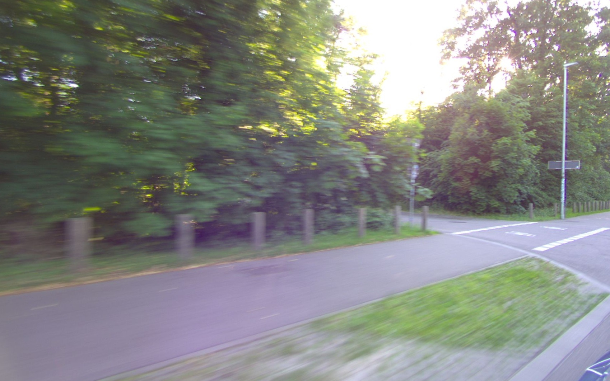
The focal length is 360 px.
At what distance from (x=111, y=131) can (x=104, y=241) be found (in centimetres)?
234

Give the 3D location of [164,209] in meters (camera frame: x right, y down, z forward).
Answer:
(-2.70, 0.35, 6.90)

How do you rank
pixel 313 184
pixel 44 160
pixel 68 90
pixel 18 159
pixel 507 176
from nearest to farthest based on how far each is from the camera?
pixel 18 159, pixel 44 160, pixel 68 90, pixel 313 184, pixel 507 176

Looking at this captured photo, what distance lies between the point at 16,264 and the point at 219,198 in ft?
11.0

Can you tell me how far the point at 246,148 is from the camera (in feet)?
27.1

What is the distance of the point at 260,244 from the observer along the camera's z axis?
758 cm

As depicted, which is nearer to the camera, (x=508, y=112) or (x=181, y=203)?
(x=181, y=203)

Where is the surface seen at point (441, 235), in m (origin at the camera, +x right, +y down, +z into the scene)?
(4.15, 1.33, 10.77)

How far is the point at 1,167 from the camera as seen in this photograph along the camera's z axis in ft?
19.7

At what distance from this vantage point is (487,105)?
1905 cm

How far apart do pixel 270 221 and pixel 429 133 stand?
23.1 m

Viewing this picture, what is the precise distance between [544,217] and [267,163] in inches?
664

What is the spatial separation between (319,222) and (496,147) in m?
12.2

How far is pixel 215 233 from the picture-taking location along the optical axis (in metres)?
8.42

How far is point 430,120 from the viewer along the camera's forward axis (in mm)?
26868

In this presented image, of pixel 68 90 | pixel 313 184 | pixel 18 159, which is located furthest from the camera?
pixel 313 184

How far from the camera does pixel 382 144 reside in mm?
12152

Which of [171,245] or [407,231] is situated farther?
[407,231]

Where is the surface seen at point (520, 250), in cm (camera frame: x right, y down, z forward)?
(531, 143, 867)

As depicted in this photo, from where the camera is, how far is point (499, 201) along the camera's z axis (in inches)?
738

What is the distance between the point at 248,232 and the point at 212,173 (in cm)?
329

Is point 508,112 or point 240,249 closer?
point 240,249

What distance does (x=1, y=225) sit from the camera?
574 cm
